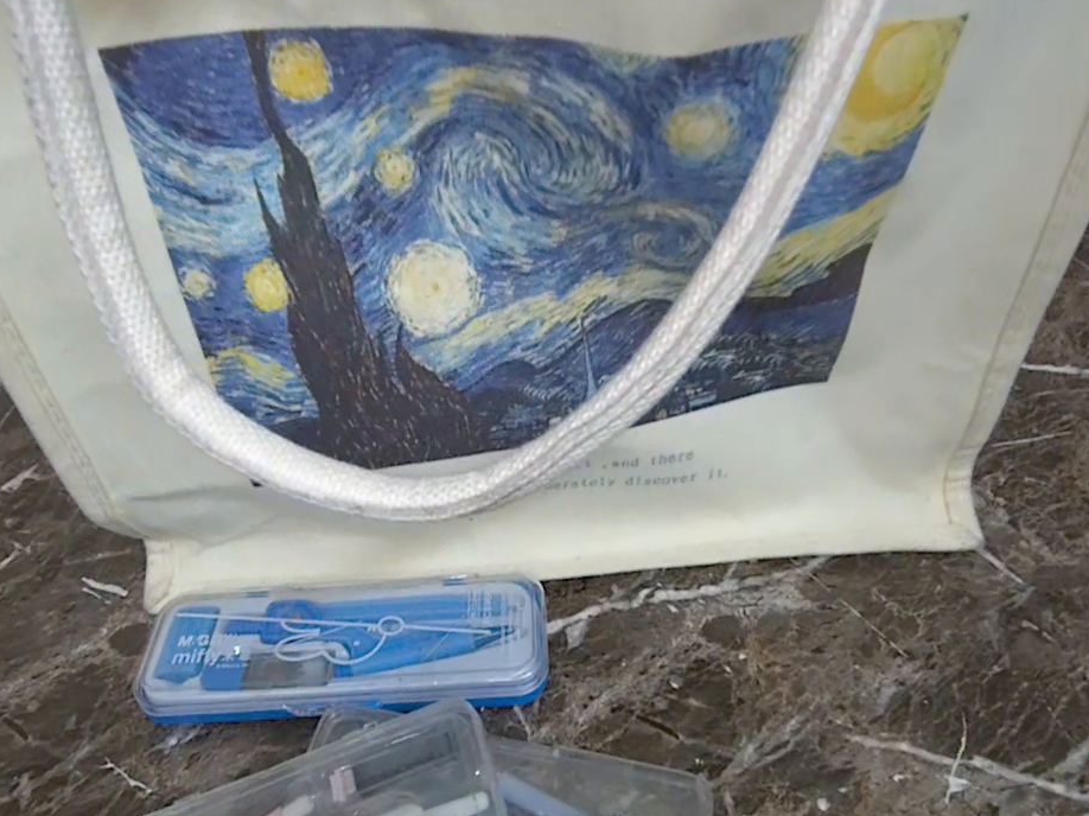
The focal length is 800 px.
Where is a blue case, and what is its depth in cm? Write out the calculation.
Pixel: (346, 651)
Endpoints: (142, 661), (547, 638)
Apparent span = √((547 − 142)² + (661 − 638)²) = 406 px
True span ≈ 15.8 cm
Distance = focal length × true span ÷ apparent span = 800 × 15.8 ÷ 406 = 31.1 cm
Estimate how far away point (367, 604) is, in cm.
32.0
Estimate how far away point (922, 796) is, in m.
0.266
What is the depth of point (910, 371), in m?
0.306
